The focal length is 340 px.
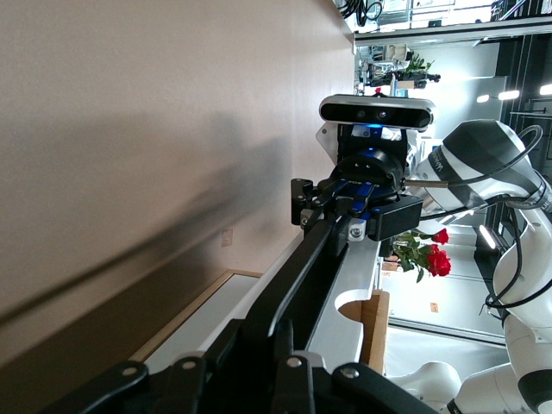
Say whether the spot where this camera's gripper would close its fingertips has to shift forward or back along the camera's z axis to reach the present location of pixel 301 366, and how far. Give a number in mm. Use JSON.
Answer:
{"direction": "back", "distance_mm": 49}

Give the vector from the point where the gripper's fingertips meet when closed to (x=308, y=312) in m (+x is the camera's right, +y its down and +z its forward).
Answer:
(0.028, -0.001, 0.036)

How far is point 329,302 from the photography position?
211 millimetres

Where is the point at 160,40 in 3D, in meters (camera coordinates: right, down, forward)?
(-0.102, -0.147, 0.287)

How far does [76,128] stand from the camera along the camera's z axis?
8.67 inches

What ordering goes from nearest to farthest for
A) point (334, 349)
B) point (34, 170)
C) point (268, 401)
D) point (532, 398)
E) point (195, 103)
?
point (268, 401)
point (334, 349)
point (34, 170)
point (195, 103)
point (532, 398)

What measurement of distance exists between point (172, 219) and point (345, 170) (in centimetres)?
17.2

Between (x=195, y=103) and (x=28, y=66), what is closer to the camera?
(x=28, y=66)

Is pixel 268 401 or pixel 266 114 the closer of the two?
pixel 268 401

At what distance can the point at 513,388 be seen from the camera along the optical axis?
1.873ft

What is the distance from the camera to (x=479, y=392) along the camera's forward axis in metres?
0.651

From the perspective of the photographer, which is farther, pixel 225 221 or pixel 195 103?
pixel 225 221

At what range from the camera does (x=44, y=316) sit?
0.692 ft

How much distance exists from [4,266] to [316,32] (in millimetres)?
745

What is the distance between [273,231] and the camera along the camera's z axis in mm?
601

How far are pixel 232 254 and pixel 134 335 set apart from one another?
18.2 centimetres

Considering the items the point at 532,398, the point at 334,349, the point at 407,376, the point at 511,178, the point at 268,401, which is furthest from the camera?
the point at 407,376

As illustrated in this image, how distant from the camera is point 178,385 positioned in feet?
0.329

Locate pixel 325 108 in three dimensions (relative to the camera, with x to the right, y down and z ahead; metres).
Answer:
(0.045, -0.099, 0.324)

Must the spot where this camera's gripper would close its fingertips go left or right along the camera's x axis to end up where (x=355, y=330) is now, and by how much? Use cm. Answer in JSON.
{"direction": "right", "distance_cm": 5.4}

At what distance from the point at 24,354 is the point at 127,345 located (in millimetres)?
89

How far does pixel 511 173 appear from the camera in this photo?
1.292ft

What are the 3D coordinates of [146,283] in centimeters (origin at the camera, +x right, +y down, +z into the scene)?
(-11.8, 6.5, 29.8)

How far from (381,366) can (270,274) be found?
13.3 cm

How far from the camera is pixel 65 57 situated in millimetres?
209

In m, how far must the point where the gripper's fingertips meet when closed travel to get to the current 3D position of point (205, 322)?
0.199

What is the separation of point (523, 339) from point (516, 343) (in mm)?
14
